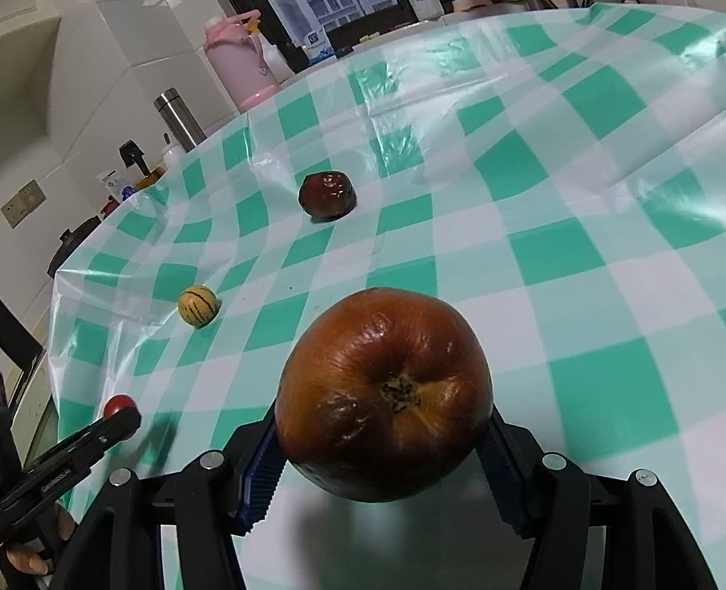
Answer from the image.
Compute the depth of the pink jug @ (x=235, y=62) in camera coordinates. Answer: 64.9 cm.
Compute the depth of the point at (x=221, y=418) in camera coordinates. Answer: 22.4 cm.
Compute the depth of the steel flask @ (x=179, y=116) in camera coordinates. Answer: 62.0 cm.
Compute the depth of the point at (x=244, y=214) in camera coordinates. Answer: 46.6 cm.
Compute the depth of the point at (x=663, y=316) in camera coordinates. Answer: 12.3 cm.
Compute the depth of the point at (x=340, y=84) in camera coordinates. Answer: 38.8 cm.
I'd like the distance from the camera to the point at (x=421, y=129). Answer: 36.0 cm.
